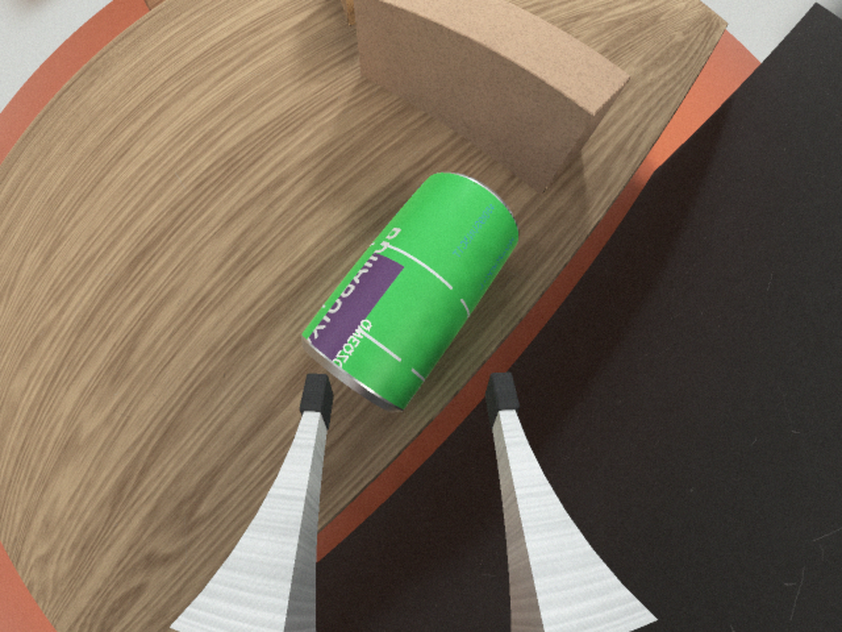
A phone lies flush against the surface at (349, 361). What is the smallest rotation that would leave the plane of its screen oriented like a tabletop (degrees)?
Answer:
around 2°
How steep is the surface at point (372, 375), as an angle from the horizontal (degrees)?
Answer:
around 23°
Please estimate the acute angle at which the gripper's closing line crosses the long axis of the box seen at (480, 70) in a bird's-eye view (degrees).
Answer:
around 42°
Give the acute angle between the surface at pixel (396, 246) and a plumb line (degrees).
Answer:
around 64°
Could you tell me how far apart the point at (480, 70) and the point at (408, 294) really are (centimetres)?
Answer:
around 15.5 cm
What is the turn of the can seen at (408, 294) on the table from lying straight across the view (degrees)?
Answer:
around 55°
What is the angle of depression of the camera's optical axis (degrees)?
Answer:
around 78°
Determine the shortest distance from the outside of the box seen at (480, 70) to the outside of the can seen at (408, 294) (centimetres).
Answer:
around 6.4 cm
